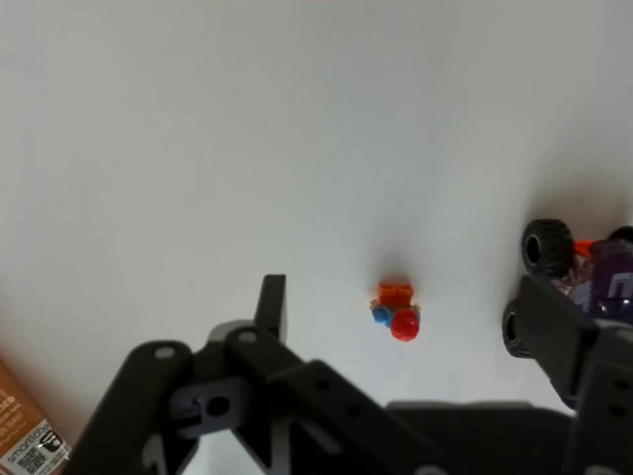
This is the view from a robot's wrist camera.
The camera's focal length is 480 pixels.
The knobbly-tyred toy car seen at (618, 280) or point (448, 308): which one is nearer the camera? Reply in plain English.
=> The knobbly-tyred toy car seen at (618, 280), by the look of it.
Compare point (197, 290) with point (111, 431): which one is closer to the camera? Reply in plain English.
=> That's point (111, 431).
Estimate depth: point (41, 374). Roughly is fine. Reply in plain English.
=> Estimated at 9 inches.
